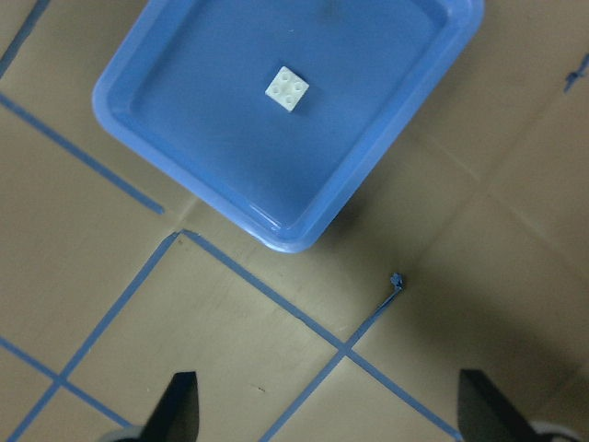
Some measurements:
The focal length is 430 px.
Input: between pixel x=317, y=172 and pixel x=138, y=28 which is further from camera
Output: pixel x=317, y=172
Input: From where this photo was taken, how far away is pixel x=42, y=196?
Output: 0.463 m
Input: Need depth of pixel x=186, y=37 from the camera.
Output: 0.436 m
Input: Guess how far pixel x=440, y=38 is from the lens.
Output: 0.442 m
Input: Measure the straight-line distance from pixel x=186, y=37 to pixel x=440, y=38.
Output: 0.262 m
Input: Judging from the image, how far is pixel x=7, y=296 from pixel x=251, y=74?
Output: 0.370 m
